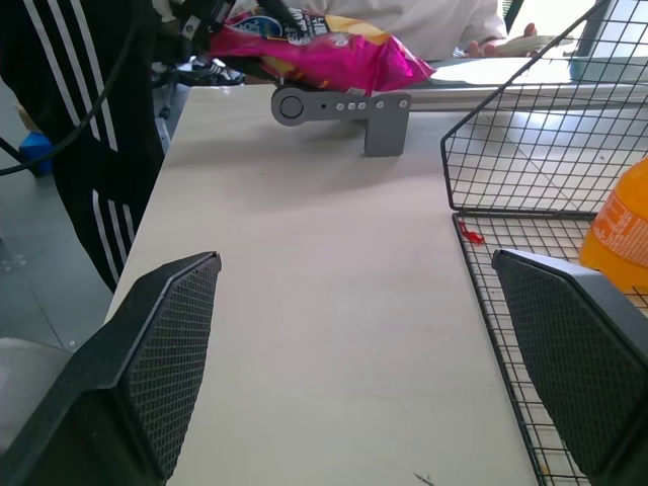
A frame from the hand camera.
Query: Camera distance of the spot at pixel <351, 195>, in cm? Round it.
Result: 38 centimeters
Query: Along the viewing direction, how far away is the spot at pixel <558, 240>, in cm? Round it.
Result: 33 centimeters
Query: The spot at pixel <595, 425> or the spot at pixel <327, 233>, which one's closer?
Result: The spot at pixel <595, 425>
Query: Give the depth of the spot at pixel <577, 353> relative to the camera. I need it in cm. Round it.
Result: 7 centimeters
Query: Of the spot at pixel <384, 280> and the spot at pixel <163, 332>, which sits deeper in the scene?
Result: The spot at pixel <384, 280>
